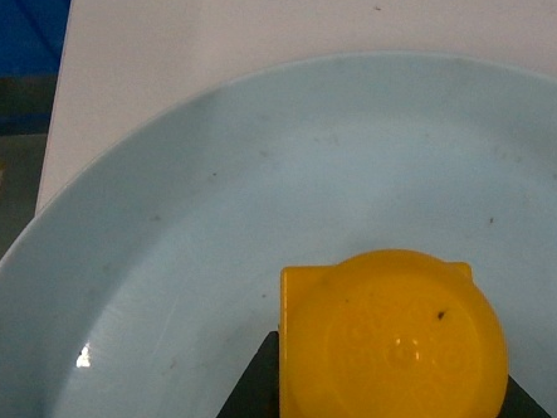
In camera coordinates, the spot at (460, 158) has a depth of 12cm.
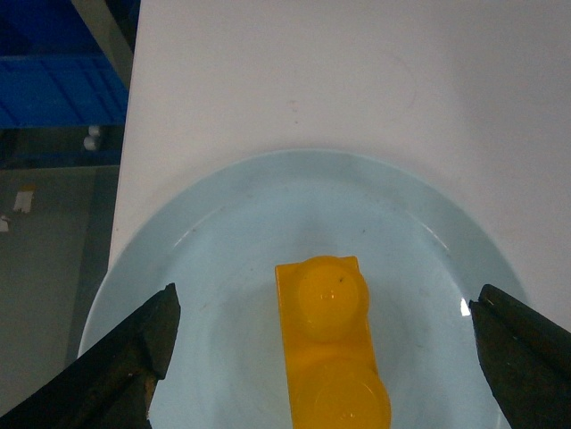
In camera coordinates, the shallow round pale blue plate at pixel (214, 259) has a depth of 17cm.
